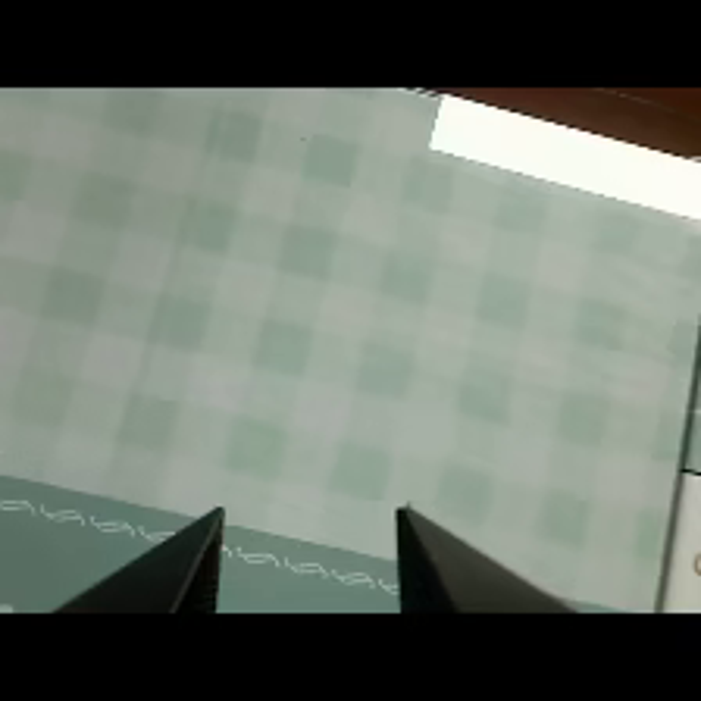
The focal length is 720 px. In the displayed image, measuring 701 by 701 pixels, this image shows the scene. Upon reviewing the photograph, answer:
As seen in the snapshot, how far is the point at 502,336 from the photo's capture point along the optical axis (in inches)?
22.22

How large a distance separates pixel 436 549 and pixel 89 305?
16.89 inches

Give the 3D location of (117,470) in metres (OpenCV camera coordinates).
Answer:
(-0.136, 0.059, 0.522)

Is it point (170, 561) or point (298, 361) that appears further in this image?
point (298, 361)

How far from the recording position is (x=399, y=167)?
579mm

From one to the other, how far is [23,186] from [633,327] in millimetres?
488

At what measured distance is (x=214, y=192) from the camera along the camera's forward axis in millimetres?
557

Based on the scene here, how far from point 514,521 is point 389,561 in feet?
0.334

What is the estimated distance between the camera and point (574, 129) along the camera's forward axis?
60.2cm

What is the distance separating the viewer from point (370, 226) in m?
0.567

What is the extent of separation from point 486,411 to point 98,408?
0.294m

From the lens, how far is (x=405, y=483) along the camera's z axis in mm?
542

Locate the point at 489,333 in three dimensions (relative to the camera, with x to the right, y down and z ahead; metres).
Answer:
(0.146, -0.044, 0.564)

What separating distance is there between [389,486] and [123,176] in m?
0.311

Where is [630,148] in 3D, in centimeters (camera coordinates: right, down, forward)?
(27.4, -20.2, 60.5)

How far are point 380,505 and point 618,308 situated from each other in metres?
0.250

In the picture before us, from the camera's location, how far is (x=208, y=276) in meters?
0.546

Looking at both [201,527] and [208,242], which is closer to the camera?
[201,527]

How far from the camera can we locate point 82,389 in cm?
52.7

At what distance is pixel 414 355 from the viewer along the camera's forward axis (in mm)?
555

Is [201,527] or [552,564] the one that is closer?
[201,527]
